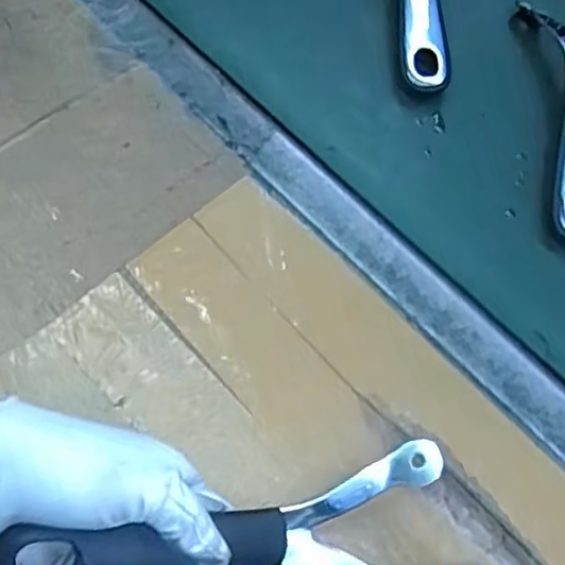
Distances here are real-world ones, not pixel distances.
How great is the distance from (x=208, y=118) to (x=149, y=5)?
4.58 inches

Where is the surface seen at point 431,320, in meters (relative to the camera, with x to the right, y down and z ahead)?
(0.087, 0.022, 0.409)

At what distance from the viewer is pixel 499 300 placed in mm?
422

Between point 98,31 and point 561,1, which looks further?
point 561,1

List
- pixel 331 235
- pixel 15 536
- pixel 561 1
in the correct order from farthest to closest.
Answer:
pixel 561 1, pixel 331 235, pixel 15 536

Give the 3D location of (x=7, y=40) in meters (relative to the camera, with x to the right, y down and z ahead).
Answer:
(-0.188, -0.165, 0.483)

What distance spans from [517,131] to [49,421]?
352 mm

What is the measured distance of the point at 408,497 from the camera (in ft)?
1.180

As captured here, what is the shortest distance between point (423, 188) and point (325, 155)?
6.7cm

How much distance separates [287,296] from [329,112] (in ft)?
0.456

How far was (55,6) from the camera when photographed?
0.497m

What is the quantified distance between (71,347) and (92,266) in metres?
0.053

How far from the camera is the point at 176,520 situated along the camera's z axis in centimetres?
29.0

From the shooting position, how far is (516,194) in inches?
17.87

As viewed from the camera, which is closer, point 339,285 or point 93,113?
point 339,285

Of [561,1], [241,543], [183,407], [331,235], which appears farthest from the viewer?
[561,1]

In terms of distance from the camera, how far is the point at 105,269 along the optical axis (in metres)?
0.412

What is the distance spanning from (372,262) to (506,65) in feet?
0.623

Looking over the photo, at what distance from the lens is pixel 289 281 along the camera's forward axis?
16.27 inches

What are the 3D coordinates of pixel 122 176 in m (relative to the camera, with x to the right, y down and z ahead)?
(-0.101, -0.067, 0.444)

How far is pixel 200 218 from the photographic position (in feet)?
1.393

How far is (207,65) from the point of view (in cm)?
49.0

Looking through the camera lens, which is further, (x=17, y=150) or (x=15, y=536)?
(x=17, y=150)
